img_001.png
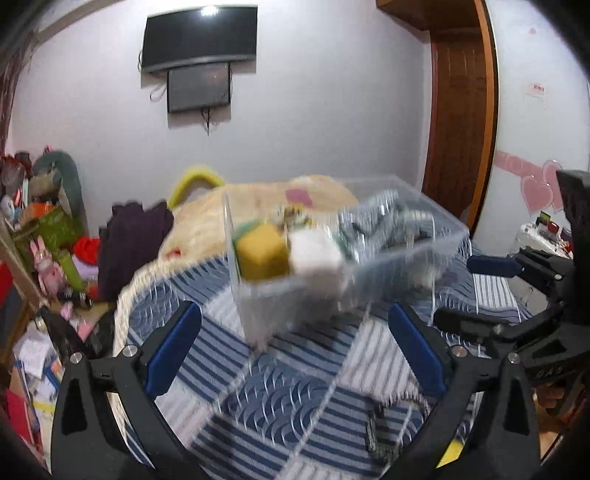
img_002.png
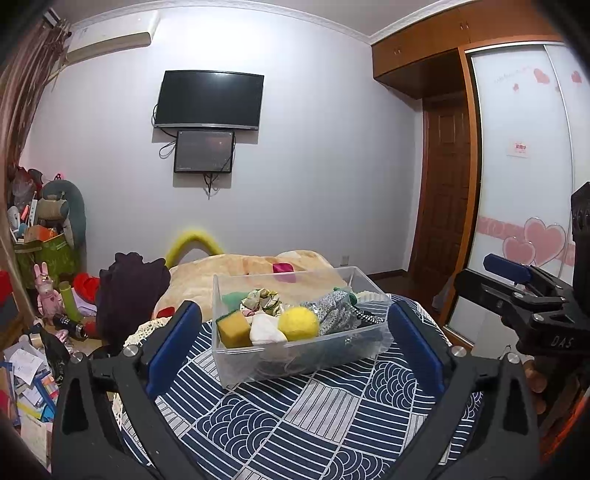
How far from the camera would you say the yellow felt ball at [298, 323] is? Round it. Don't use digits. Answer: Twenty-four centimetres.
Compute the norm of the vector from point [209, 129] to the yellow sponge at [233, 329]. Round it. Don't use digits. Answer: One hundred forty-five centimetres.
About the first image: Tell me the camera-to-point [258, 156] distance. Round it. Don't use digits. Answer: One hundred forty-eight centimetres.
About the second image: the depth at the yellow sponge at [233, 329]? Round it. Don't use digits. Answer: Twenty-three centimetres.
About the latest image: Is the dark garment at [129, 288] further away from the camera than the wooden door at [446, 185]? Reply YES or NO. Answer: NO.
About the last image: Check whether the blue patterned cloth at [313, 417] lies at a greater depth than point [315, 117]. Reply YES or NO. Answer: NO.
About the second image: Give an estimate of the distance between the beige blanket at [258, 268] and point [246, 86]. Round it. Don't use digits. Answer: One hundred twenty-six centimetres.
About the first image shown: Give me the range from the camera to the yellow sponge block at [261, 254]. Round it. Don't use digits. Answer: Sixteen centimetres.
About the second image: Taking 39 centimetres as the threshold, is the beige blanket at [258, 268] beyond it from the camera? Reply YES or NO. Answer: YES.
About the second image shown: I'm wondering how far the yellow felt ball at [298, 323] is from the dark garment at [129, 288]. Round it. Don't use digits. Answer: Sixty-six centimetres.
